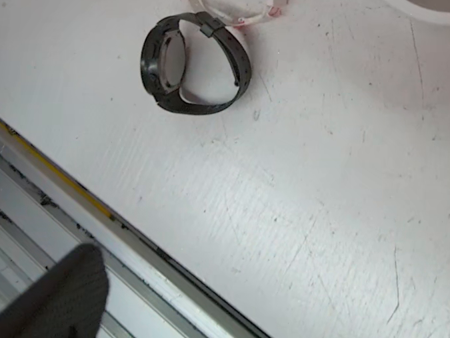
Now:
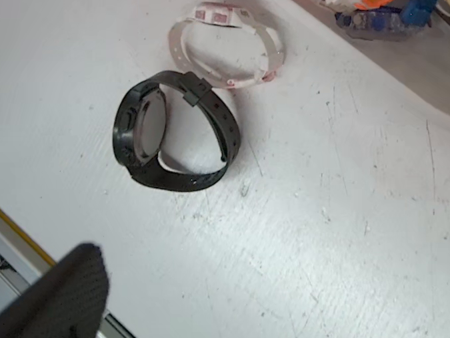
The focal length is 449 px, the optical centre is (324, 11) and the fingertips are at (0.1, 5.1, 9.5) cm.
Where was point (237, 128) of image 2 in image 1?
[248, 59]
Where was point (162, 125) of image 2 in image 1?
[182, 65]
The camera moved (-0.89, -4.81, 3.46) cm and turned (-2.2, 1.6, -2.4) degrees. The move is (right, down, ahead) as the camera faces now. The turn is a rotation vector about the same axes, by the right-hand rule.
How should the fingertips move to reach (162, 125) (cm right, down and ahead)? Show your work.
Same point in image 1: (182, 65)
Lens distortion: small
Corrected for the turn = (182, 65) rotated by (2.2, -1.6, 2.4) degrees = (167, 42)
Disparity in y = 42 − 125 = -83 px
Pixels from centre = 42 − 11 = 31 px
Depth = (focal length × move down − pixels from centre × move ahead) / disparity = (449 × (-4.81) − 31 × 3.46) / (-83) = (-2159.69 − 107.26) / (-83) = -2266.95 / (-83) = 27.3 cm
Right of the camera ≈ -9.9 cm
Down from the camera ≈ 6.4 cm
Offset = (right, down, depth) − fingertips = (-9.9, 6.4, 27.3) − (0.1, 5.1, 9.5) = (-10.0, 1.3, 17.8) cm
If I closed now, would that point be between the fingertips? no
